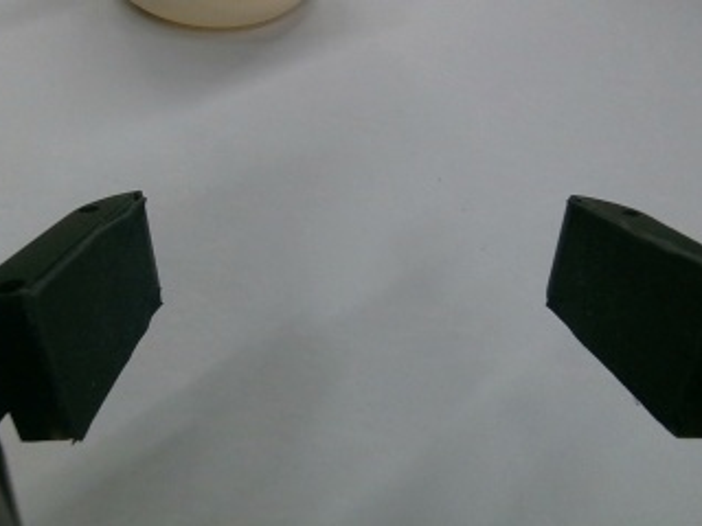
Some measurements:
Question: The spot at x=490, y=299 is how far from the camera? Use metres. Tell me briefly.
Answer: The spot at x=490, y=299 is at a depth of 0.158 m.

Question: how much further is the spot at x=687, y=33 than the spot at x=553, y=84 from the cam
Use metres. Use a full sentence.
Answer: The camera's distance to the spot at x=687, y=33 is greater than its distance to the spot at x=553, y=84 by 0.038 m.

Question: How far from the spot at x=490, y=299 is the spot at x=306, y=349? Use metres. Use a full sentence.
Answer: A straight line from the spot at x=306, y=349 to the spot at x=490, y=299 would be 0.063 m long.

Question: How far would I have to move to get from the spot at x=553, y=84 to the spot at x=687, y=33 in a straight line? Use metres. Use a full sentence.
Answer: The direct distance between the spot at x=553, y=84 and the spot at x=687, y=33 works out to 0.101 m.

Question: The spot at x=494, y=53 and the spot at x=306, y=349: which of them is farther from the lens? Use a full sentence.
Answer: From the camera's viewpoint, the farther of the spot at x=494, y=53 and the spot at x=306, y=349 is the spot at x=494, y=53.

